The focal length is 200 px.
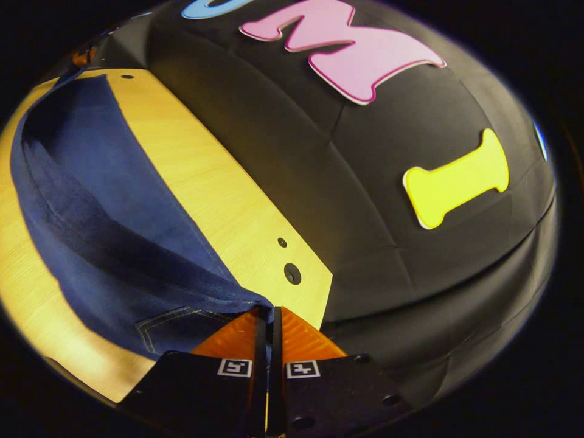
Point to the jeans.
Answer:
(102, 201)

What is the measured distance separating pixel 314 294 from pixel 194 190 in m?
0.37

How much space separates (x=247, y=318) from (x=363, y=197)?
35.2cm

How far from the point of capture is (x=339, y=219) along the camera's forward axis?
0.44m

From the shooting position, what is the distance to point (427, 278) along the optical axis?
42.7cm

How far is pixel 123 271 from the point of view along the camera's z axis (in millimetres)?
119

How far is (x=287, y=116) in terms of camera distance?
0.34m

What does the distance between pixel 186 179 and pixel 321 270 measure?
0.42m

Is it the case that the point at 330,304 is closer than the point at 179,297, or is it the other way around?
the point at 179,297

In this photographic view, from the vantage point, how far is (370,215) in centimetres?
40.3

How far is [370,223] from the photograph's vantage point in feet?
1.36

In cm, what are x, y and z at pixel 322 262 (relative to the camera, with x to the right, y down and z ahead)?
(9.1, 14.2, 54.7)

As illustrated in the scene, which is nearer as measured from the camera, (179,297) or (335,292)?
(179,297)

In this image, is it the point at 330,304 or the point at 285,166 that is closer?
the point at 285,166

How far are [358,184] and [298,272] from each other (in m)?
0.26

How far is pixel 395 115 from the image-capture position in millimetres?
263

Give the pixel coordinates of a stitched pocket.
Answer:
[169,319]

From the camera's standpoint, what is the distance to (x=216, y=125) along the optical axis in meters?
0.41

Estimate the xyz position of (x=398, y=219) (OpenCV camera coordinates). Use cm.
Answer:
(23.4, 0.1, 38.0)
